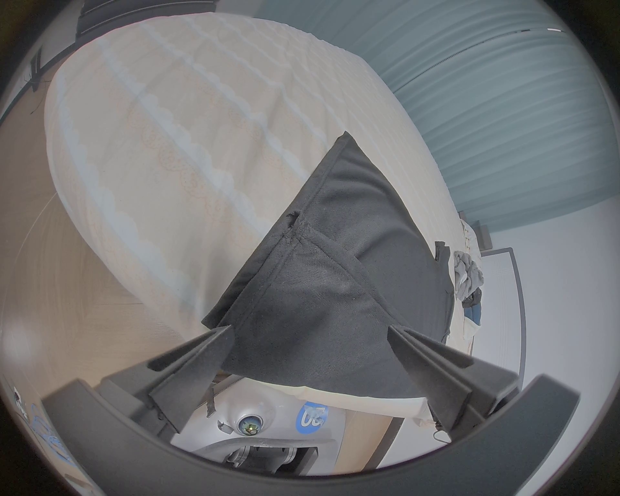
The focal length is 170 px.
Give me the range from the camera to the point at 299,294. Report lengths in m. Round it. 0.13
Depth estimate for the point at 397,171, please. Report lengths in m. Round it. 0.34
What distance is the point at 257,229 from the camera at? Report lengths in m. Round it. 0.13
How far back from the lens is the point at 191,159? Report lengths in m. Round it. 0.10
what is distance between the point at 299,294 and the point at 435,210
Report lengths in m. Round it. 0.63
